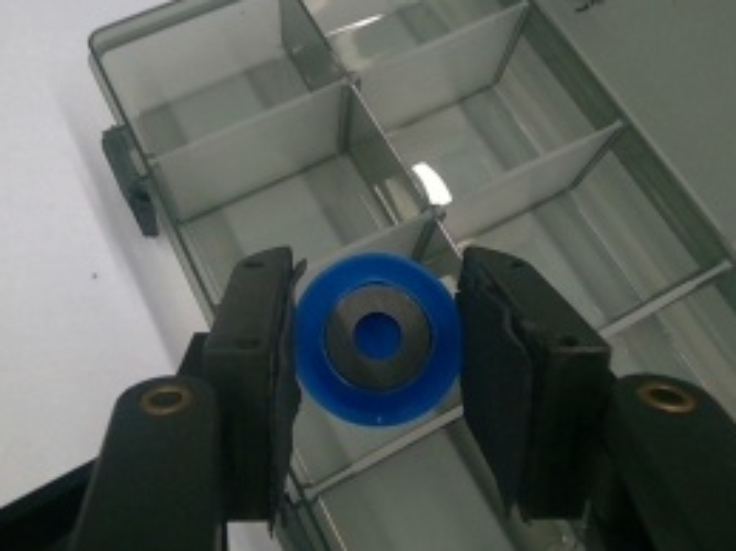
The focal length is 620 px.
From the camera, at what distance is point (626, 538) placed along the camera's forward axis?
6.7cm

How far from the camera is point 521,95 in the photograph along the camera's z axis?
0.748 ft

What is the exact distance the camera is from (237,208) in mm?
207

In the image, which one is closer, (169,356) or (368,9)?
(169,356)

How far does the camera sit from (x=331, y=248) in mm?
206

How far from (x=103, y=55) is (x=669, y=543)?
18.7 centimetres

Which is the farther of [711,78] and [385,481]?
[711,78]

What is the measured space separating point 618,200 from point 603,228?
0.039 feet

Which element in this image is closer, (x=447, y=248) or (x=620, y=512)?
(x=620, y=512)

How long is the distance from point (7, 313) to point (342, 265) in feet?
0.494

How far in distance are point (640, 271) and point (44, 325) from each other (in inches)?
7.66

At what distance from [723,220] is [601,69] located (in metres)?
0.068

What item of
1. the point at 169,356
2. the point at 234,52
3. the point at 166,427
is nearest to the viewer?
the point at 166,427

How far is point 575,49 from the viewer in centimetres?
19.0

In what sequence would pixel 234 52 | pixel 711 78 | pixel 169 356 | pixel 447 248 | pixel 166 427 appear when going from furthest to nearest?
1. pixel 711 78
2. pixel 234 52
3. pixel 169 356
4. pixel 447 248
5. pixel 166 427

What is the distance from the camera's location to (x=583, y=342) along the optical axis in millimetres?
72

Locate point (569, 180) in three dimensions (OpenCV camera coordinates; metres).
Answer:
(0.065, -0.031, 0.206)

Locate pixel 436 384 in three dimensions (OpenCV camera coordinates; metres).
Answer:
(0.009, 0.015, 0.088)

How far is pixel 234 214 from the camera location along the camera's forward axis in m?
0.206

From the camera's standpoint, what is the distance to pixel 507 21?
0.636 feet

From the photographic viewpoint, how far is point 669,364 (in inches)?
7.98

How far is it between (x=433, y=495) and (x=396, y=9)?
0.175 metres

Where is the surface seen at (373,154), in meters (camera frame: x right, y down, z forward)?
(0.001, -0.038, 0.191)
